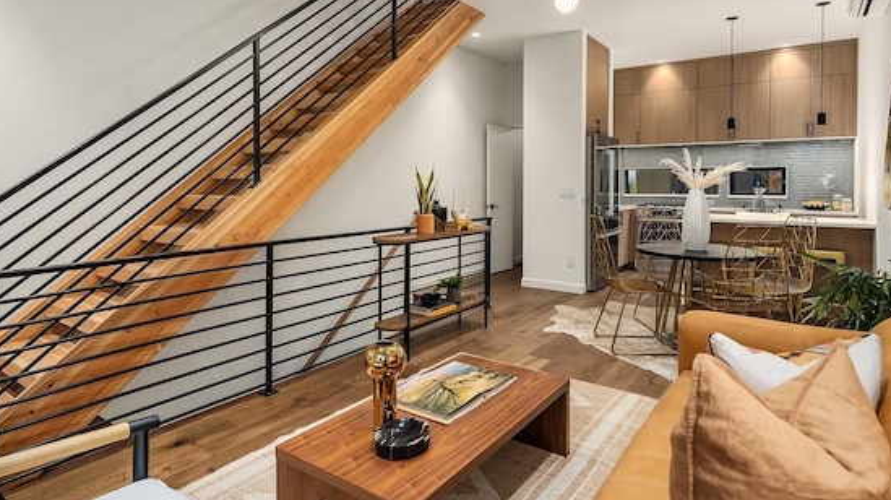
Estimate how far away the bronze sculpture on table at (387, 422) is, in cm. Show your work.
Edge pixels: (388, 340), (401, 460)
Actual size ≈ 38.7 cm
Apparent size = √((401 − 388)² + (460 − 340)²) = 121 px
Focal length ≈ 520 px
Depth = focal length × actual size / apparent size = 520 × 38.7 / 121 = 166.3 cm
